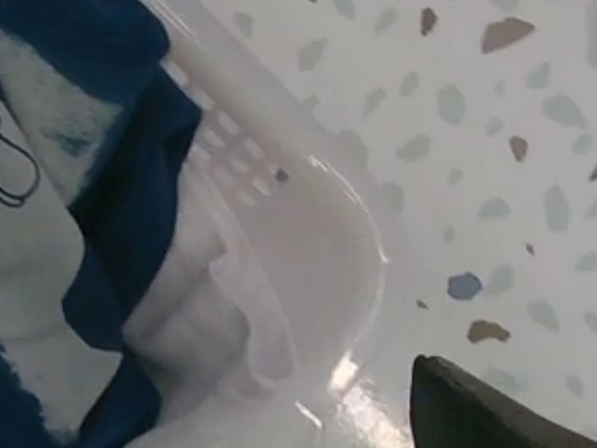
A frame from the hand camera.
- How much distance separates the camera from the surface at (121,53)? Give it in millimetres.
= 190
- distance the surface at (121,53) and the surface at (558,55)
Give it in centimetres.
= 24.3
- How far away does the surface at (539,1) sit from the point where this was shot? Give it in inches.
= 14.7
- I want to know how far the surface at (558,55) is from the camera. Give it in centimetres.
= 37.3
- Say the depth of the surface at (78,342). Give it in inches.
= 8.7
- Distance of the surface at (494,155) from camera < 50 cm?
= yes
